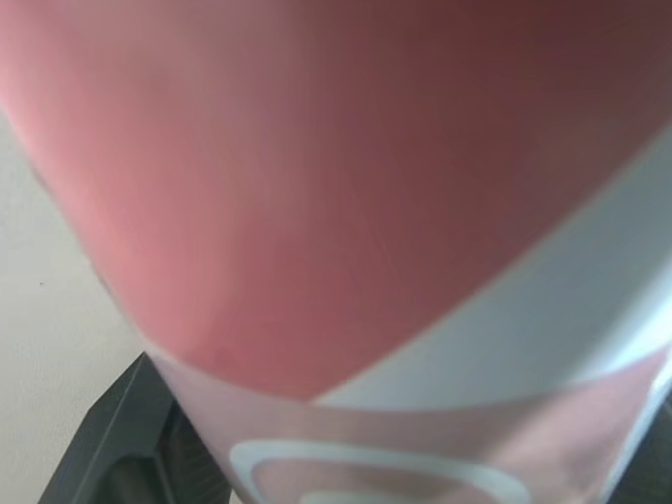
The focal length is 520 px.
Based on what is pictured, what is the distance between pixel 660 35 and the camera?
41 mm

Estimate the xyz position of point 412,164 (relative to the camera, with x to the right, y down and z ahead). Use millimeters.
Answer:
(6, -7, 43)

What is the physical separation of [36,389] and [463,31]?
11.4cm

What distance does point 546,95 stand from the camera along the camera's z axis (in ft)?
0.135

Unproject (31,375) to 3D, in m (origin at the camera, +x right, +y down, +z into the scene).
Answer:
(-0.067, 0.027, 0.113)

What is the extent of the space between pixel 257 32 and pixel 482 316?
31mm

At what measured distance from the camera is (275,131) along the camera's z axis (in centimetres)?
4.4

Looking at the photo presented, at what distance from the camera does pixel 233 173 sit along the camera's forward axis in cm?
4.6

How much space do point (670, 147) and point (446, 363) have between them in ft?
0.090

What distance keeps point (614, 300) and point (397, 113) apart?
0.092 ft

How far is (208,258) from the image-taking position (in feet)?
0.166

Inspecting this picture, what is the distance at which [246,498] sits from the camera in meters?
0.065

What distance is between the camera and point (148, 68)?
1.79 inches

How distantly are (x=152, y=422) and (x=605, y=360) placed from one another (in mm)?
52

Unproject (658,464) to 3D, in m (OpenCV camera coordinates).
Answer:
(0.039, 0.026, 0.061)

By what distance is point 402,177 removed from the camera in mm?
43

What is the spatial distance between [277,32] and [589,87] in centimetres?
2.5

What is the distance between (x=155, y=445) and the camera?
60 millimetres
